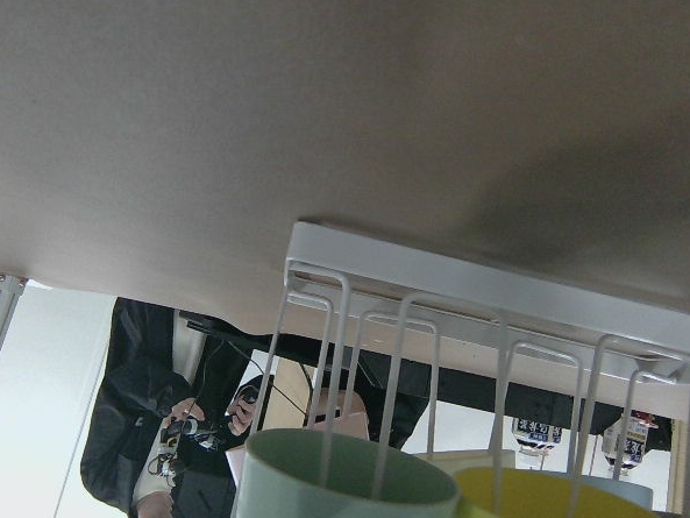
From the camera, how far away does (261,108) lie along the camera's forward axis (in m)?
0.121

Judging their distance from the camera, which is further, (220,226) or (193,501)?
(193,501)

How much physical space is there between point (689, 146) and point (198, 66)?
9.4 centimetres

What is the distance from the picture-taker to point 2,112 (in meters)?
0.158

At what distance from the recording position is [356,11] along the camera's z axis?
0.270 ft

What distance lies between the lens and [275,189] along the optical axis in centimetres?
17.1

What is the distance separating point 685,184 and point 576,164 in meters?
0.022

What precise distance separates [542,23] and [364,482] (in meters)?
0.183

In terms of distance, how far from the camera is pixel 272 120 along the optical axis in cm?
12.4

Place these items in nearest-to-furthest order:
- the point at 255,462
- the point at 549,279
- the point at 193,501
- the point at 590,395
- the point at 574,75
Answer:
the point at 574,75, the point at 255,462, the point at 549,279, the point at 590,395, the point at 193,501

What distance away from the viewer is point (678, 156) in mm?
101

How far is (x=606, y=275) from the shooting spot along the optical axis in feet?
0.596

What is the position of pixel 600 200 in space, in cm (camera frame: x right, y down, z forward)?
(6.1, -1.4, 12.7)

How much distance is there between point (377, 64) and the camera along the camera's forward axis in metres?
0.095

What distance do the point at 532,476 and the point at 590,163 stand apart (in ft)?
0.527

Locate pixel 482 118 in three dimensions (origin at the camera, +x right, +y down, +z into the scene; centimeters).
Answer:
(2.6, -2.7, 10.4)

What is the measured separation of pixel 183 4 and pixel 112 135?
0.257 feet

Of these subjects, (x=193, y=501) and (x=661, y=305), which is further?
(x=193, y=501)

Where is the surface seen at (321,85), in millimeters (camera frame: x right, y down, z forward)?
(-4, -33, 105)

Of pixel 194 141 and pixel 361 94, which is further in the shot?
pixel 194 141

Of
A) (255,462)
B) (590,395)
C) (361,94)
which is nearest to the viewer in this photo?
(361,94)

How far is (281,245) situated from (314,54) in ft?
0.506

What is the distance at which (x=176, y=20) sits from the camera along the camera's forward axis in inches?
3.74
